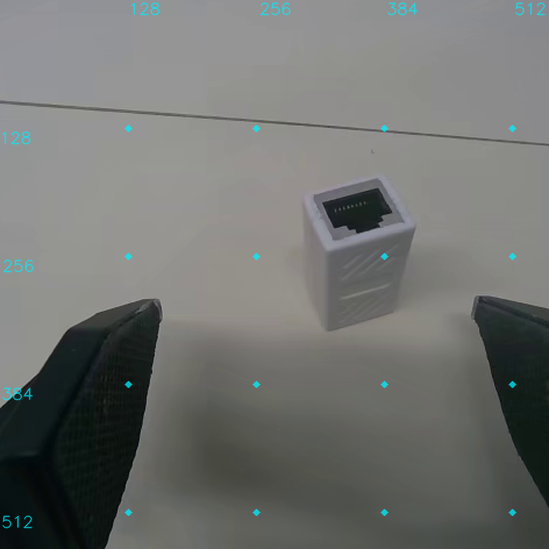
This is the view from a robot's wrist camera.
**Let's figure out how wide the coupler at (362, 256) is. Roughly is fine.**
25 mm

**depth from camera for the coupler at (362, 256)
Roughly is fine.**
92 mm

